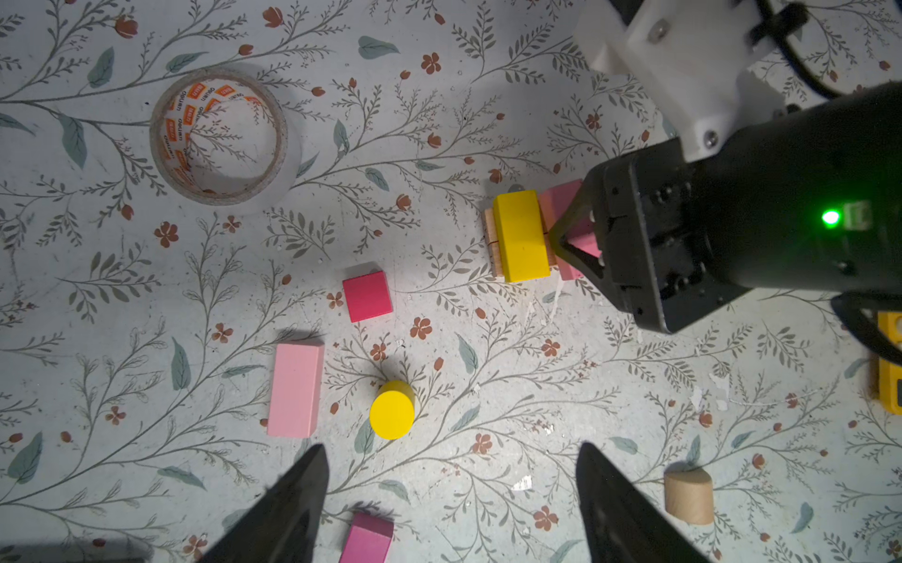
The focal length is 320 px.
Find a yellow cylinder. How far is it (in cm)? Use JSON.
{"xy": [392, 405], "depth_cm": 21.2}
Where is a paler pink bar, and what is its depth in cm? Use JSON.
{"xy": [292, 403], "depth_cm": 22.1}
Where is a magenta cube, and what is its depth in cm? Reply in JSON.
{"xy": [368, 298], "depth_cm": 22.9}
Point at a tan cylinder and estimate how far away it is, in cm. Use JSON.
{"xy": [687, 487], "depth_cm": 24.4}
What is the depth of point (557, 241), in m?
0.213
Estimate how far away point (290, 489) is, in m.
0.075
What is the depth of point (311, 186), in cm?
24.5
